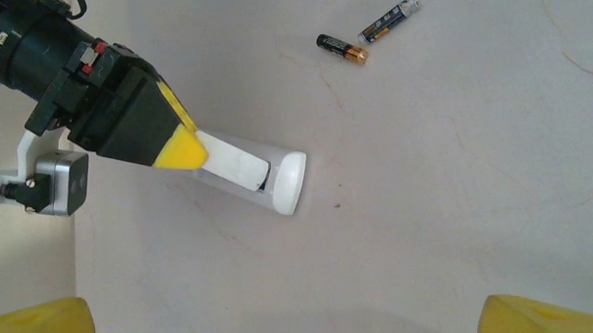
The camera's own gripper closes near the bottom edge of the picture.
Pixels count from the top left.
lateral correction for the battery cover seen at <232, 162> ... left
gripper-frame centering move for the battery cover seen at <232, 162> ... left by 1.5 inches and down by 1.7 inches
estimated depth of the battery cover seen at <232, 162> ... 11.2 inches
